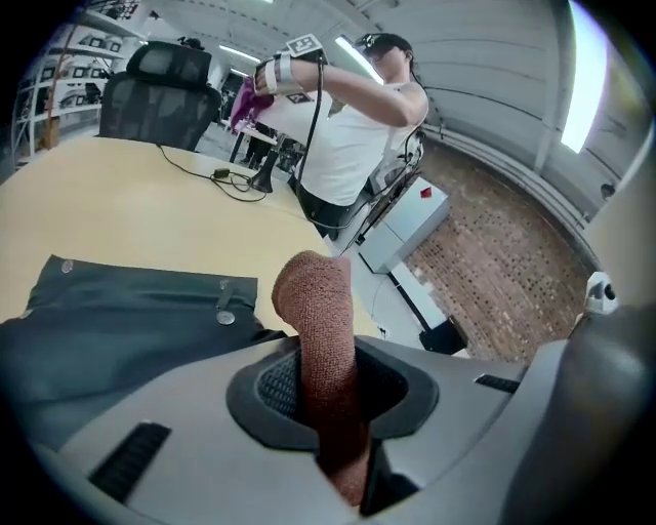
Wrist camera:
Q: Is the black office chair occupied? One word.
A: No
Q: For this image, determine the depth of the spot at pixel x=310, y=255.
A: ~10.6 cm.
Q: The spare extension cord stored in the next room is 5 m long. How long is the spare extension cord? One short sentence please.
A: The spare extension cord is 5 m long.
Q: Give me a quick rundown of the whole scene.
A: A gripper is holding a reddish-brown textured cloth next to a light wood-coloured table with a dark fabric item with metal snaps on it. Across the table, a person in a white sleeveless top and a black cap has gear strapped to their wrist and is near some purple fabric. There's an empty black office chair and storage shelves in the background.
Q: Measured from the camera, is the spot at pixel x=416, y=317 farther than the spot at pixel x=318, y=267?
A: Yep.
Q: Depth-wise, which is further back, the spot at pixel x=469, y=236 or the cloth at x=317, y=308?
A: The spot at pixel x=469, y=236.
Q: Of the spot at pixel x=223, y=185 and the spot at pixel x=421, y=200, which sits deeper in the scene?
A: The spot at pixel x=421, y=200.
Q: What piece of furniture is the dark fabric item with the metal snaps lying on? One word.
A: Table
